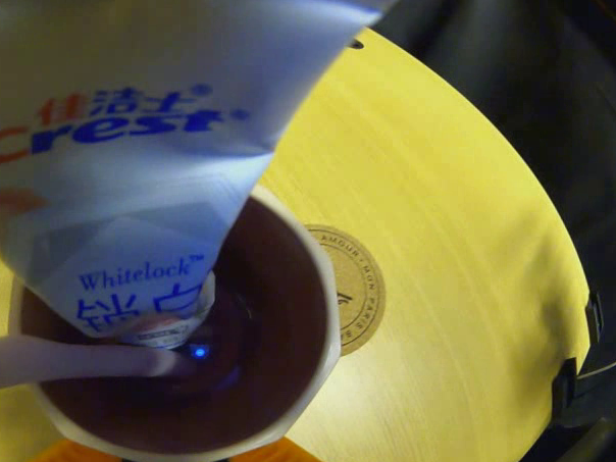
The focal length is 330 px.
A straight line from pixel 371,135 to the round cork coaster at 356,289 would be 16.9 cm long.
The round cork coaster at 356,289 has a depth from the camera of 21.2 cm.
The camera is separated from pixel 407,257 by 24.3 cm.
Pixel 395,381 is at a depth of 19.6 cm.
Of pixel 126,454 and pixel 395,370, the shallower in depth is pixel 126,454.
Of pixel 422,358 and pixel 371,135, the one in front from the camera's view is pixel 422,358.
